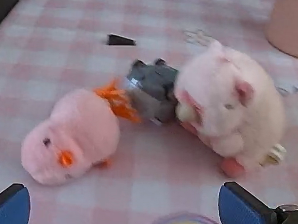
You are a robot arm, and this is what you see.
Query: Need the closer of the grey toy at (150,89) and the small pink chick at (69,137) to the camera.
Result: Should be the small pink chick.
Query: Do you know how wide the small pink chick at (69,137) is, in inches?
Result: My estimate is 2.0 inches.
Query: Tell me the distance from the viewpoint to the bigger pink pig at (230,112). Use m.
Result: Roughly 0.242 meters.
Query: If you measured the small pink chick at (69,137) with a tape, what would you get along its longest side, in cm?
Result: I'd guess 7.7 centimeters.
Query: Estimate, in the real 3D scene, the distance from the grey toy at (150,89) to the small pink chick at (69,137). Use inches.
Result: 3.1 inches or so.
